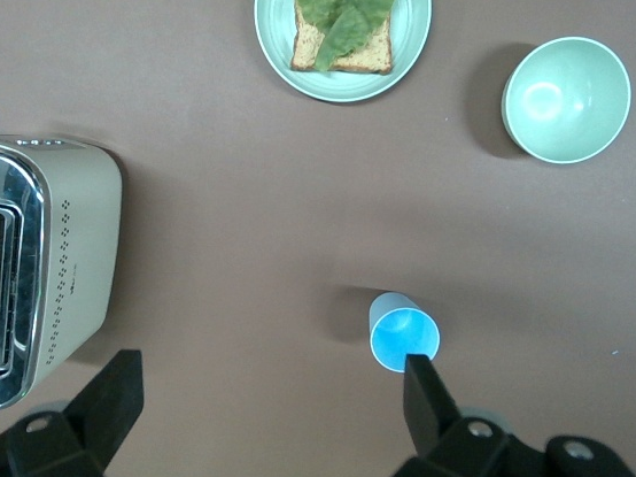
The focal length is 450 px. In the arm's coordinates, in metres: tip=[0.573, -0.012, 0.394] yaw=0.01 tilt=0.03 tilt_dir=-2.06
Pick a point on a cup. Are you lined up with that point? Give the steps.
Cup: pixel (402, 330)
Going straight down, the gripper lands at: (298, 222)
Error right in the picture ≈ 0.129 m
Error up in the picture ≈ -0.136 m
Picture right, in the arm's axes = (cos(yaw), sin(yaw)) = (cos(0.01), sin(0.01)) = (1.000, 0.010)
Picture up, in the arm's axes = (-sin(yaw), cos(yaw)) = (-0.010, 1.000)
Move = error right × picture right + error up × picture up = 0.129 × (1.000, 0.010) + (-0.136) × (-0.010, 1.000) = (0.130, -0.135) m
Target = tip + move = (0.573, -0.012) + (0.130, -0.135) = (0.703, -0.147) m
Length of the move = √(0.130² + (-0.135)²) = 0.187 m
Lined up (within 0.02 m)? 0.187 ≥ 0.02, so no
